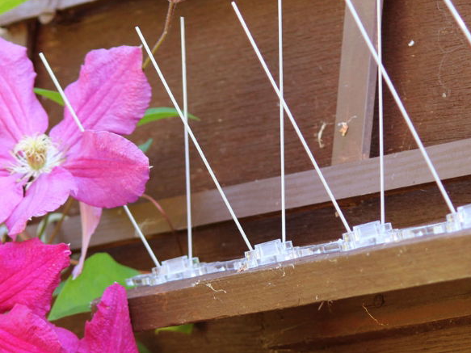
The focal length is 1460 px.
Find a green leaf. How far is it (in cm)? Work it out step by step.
Pixel: (89, 285)
Edges: (48, 316), (119, 263)
Apparent span = sqrt((119 - 48)**2 + (316 - 263)**2) = 89 px
Real span ~ 4.1 cm
Distance = focal length * real span / apparent span = 1460 * 4.1 / 89 = 67.3 cm
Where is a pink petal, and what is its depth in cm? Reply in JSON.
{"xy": [111, 338], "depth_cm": 64.1}
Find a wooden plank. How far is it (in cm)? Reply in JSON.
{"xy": [359, 53], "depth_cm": 70.0}
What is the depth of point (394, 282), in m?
0.564
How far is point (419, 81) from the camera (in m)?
0.689
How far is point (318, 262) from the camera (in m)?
0.582
